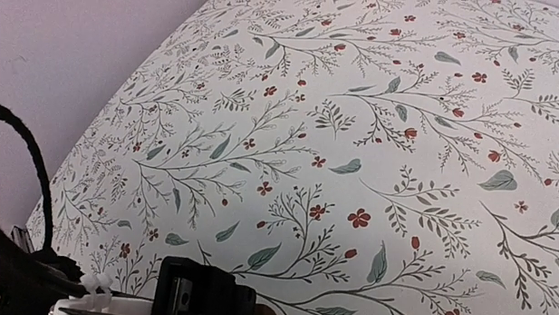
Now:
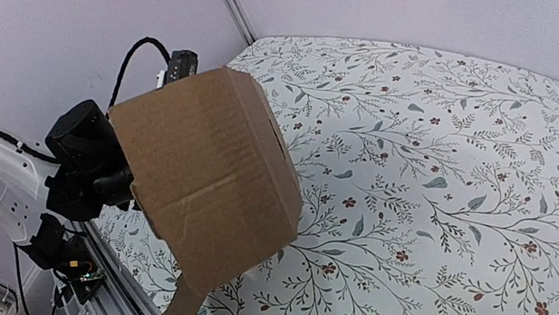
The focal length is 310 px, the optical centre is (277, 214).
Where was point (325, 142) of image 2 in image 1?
[313, 112]
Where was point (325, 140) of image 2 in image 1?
[313, 109]
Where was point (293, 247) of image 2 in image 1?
[268, 300]
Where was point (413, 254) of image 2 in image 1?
out of view
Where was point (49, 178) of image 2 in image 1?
moved
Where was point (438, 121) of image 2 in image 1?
[483, 77]
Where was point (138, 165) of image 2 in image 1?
moved
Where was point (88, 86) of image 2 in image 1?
[10, 72]
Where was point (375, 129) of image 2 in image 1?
[390, 90]
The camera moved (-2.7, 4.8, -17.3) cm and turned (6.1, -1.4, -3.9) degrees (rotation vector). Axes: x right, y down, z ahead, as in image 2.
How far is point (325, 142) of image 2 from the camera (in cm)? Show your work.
Same point in image 1: (313, 112)
Lens distortion: small
With the camera's turn undone = (313, 112) rotated by (-6.1, 1.4, 3.9) degrees = (325, 150)
Shift in y = 150 - 142 = 8 px, too small to triangulate
Depth: about 48.4 cm
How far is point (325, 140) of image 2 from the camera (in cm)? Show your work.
Same point in image 1: (313, 109)
Lens distortion: small
With the camera's turn undone = (313, 109) rotated by (-6.1, 1.4, 3.9) degrees = (325, 147)
Shift in y = 147 - 140 = 7 px, too small to triangulate
Depth: about 48.8 cm
